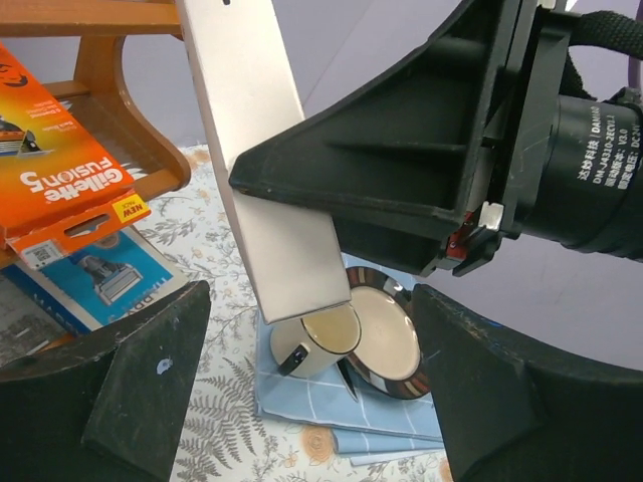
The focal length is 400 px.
Which has the larger distance to the camera, pixel <68, 443> or pixel <375, 313>?
A. pixel <375, 313>
B. pixel <68, 443>
-> A
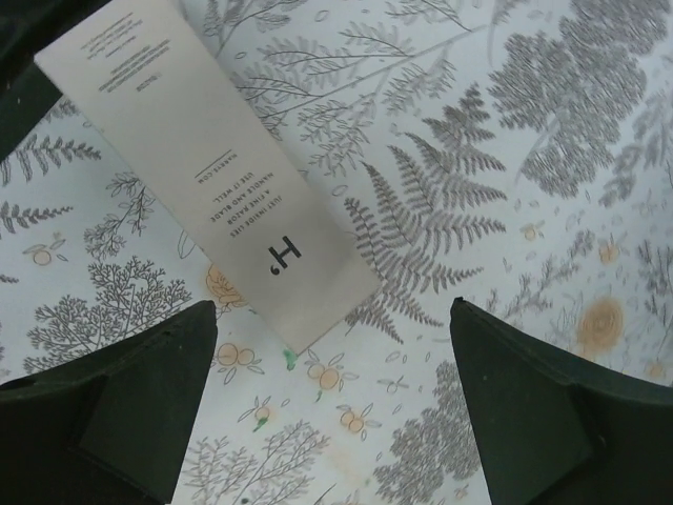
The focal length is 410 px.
Which has the larger distance to the camera, pixel <191, 325> or pixel <268, 369>?
A. pixel <268, 369>
B. pixel <191, 325>
-> A
